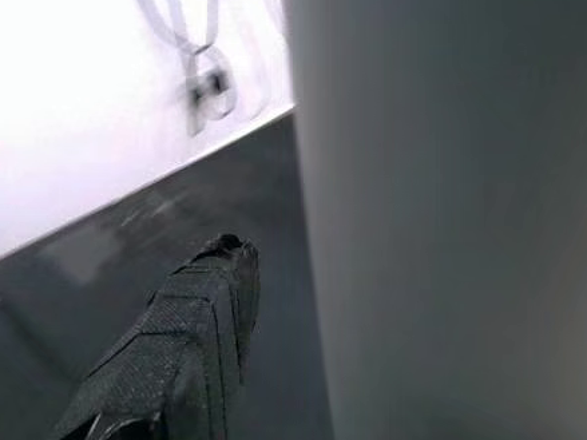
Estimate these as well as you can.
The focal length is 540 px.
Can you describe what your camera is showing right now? A dark, textured gripper finger points over a dark grey surface, with a large blurry grey shape filling the right side and a bright white area with a blurred looped item at the top left.
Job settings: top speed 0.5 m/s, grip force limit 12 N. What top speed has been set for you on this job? 0.5 m/s
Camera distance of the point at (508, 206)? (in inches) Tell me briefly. The camera is 1.5 inches from the point at (508, 206).
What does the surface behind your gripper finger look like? Dark grey and fairly smooth
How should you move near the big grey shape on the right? Slowly, to avoid bumping it
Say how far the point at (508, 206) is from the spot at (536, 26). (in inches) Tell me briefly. The distance is about 0.5 inches.
